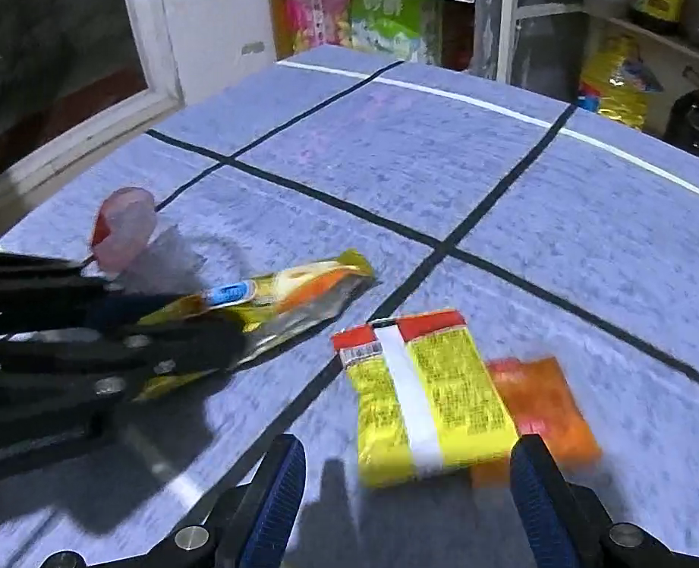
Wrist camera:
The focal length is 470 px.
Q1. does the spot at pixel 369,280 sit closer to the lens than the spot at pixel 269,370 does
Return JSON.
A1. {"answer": false}

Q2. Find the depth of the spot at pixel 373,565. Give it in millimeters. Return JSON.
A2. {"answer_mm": 127}

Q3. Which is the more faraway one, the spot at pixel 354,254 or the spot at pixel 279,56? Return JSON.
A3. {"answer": "spot at pixel 279,56"}

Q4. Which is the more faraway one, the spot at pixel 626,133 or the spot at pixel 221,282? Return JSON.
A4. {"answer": "spot at pixel 626,133"}

